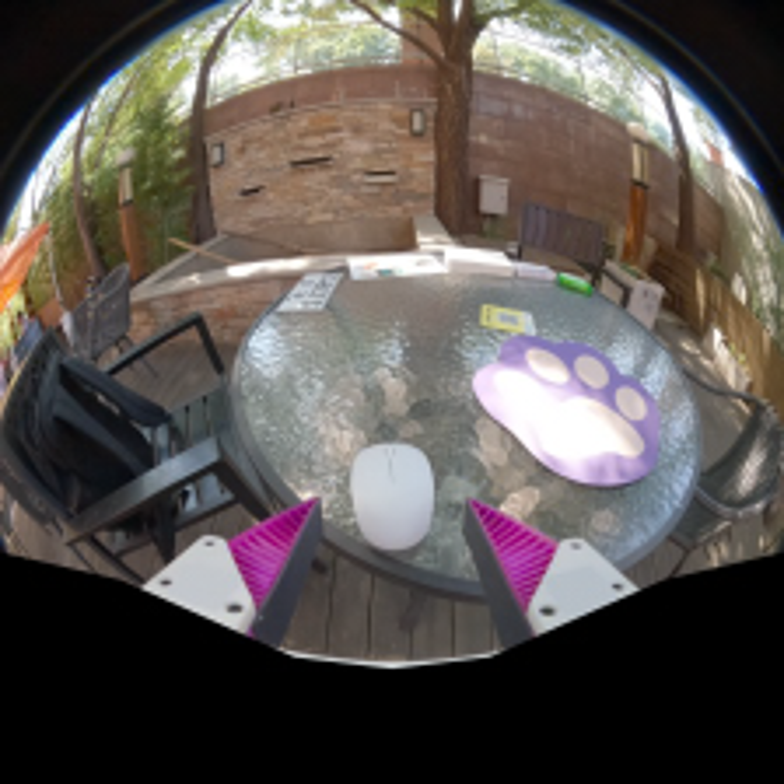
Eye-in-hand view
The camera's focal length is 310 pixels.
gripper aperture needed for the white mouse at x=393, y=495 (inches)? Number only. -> 2.1
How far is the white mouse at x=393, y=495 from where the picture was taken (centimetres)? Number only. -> 20.5
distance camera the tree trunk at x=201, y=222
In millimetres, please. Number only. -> 2768
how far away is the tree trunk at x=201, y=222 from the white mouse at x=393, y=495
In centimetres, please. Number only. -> 409.6
